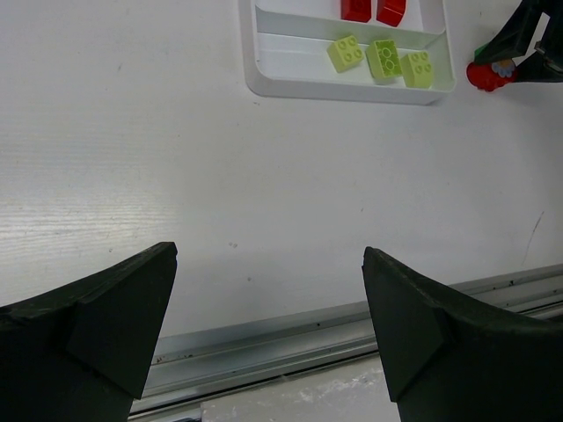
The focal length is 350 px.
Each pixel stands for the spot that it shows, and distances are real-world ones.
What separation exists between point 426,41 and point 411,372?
47.7 centimetres

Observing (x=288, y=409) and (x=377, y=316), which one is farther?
(x=288, y=409)

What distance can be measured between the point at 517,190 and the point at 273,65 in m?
0.41

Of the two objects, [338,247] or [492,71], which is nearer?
[338,247]

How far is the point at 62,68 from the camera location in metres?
0.32

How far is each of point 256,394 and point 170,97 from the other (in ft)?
1.05

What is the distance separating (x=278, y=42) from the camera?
15.76 inches

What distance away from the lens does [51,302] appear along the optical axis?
8.1cm

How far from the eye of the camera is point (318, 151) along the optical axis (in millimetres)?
408

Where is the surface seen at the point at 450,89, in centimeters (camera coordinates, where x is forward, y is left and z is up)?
(44.0, -21.8, 16.1)

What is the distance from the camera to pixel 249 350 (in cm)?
37.3

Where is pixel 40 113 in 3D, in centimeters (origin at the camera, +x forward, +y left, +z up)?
(31.4, 22.2, 9.2)

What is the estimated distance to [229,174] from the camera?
369 mm

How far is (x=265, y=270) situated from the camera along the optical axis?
0.37 meters

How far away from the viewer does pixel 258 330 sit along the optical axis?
1.226 feet

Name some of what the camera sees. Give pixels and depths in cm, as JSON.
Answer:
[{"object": "red flower brick", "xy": [483, 76], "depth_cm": 49.0}, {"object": "yellow-green bricks", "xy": [383, 60], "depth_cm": 43.0}, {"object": "metal rail", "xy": [352, 321], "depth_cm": 41.7}]

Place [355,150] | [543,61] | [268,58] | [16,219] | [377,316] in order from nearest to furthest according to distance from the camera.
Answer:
[377,316], [16,219], [268,58], [355,150], [543,61]

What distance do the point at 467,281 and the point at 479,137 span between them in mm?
210
